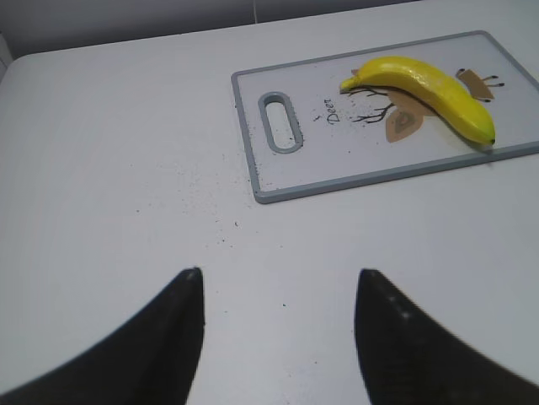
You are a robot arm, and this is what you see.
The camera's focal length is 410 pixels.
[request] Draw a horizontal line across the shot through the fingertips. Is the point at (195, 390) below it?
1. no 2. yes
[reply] 2
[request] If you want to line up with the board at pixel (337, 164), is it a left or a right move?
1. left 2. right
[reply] 2
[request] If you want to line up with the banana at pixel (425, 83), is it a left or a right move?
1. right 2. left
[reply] 1
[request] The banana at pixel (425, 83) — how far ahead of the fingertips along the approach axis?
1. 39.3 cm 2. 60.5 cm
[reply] 1
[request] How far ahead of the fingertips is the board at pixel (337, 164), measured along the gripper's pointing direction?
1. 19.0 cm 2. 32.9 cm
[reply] 2
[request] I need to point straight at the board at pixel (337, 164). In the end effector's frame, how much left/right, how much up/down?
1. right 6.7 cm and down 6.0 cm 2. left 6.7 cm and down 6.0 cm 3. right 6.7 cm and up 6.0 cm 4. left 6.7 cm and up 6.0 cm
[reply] 1
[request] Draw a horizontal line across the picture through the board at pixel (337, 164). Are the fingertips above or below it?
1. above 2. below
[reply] 2
